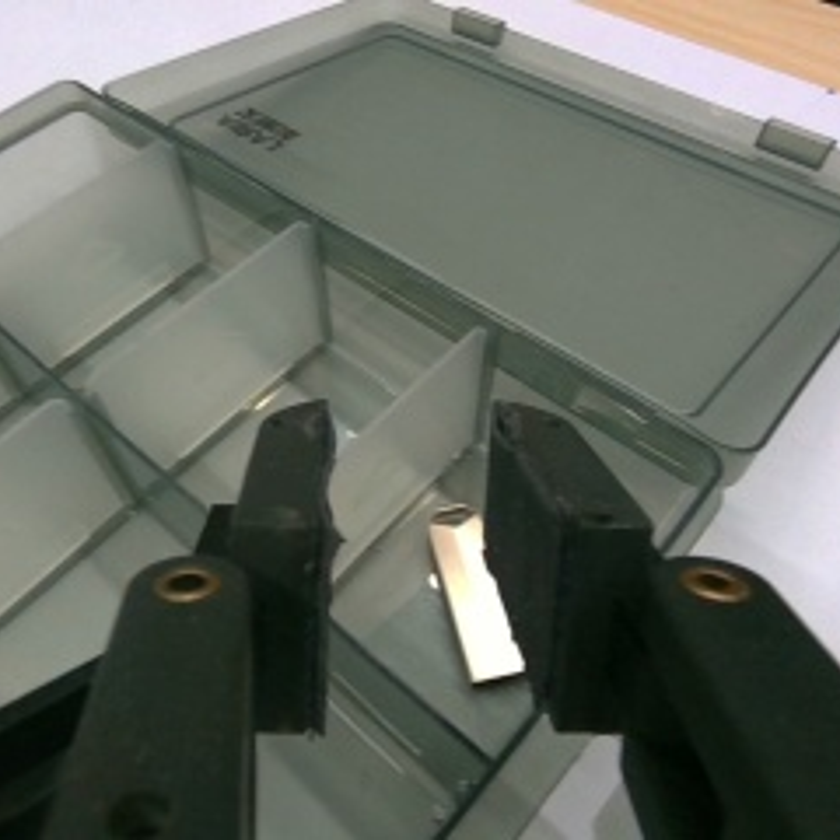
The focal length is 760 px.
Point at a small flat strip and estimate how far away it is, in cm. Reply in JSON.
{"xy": [470, 607], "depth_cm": 15.2}
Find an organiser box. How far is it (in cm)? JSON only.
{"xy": [131, 316], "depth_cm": 21.0}
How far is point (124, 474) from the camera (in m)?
0.16
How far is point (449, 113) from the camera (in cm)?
25.2
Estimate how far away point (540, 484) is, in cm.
6.9
